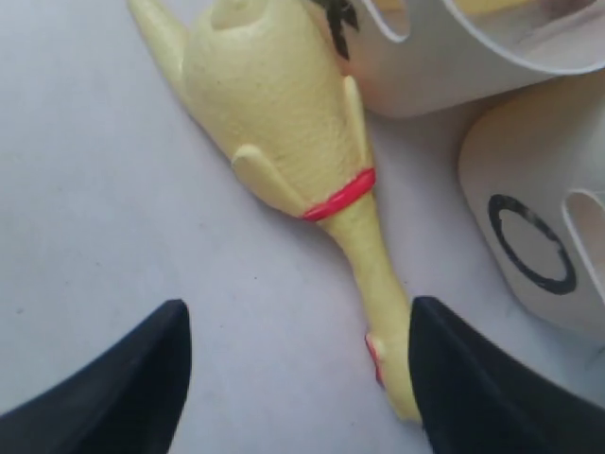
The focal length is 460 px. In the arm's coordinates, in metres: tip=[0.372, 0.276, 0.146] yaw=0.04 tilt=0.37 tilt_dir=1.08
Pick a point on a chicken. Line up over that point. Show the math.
Chicken: pixel (285, 105)
Going straight down, the gripper lands at: (242, 248)
Offset right in the image ≈ 0.014 m
Offset up in the image ≈ 0.076 m
Image right, in the arm's axes = (cos(yaw), sin(yaw)) = (cos(0.04), sin(0.04)) = (0.999, 0.040)
Image up, in the arm's axes = (-sin(yaw), cos(yaw)) = (-0.040, 0.999)
Move = offset right × image right + offset up × image up = 0.014 × (0.999, 0.040) + 0.076 × (-0.040, 0.999) = (0.011, 0.076) m
Target = tip + move = (0.372, 0.276) + (0.011, 0.076) = (0.383, 0.352) m
Length of the move = √(0.011² + 0.076²) = 0.077 m
Lined up before the move (within 0.02 m)? 0.077 ≥ 0.02, so no
